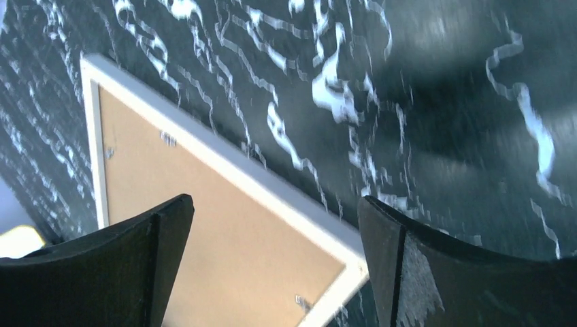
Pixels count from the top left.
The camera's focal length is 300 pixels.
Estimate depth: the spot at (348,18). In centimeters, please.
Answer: approximately 17.0 cm
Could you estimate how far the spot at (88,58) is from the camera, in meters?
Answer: approximately 0.303 m
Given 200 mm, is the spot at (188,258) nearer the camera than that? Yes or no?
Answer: no
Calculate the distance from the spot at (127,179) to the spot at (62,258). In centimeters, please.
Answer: approximately 34.6 cm
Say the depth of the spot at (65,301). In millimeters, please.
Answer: approximately 64 mm
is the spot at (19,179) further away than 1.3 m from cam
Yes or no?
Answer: no
